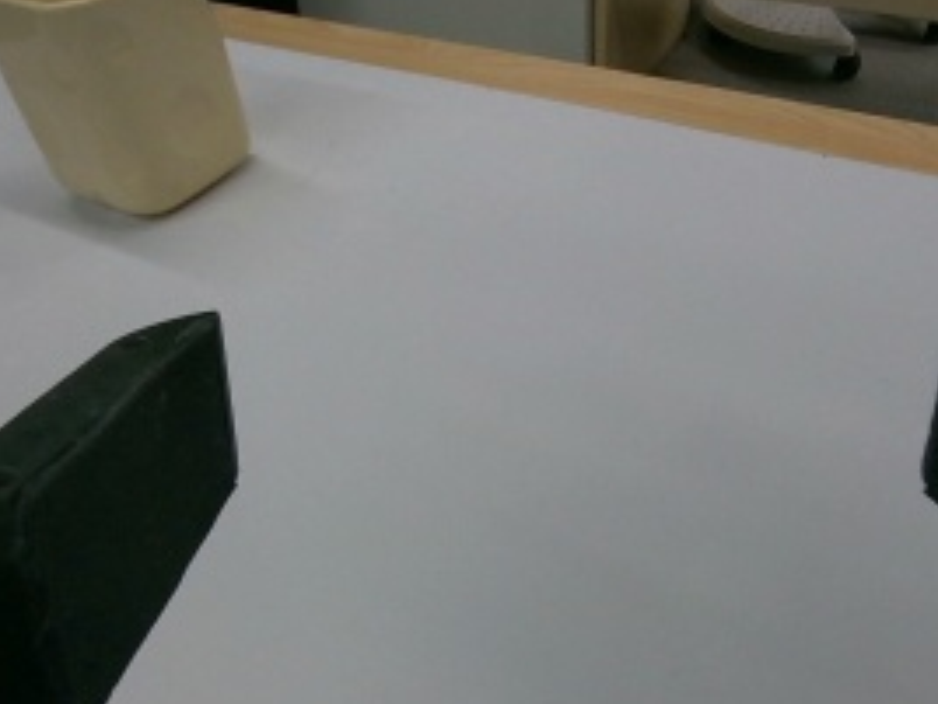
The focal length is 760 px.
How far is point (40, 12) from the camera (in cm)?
30.1
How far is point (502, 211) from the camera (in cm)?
36.5
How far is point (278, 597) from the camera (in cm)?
21.9
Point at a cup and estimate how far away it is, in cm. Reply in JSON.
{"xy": [110, 71], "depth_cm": 32.3}
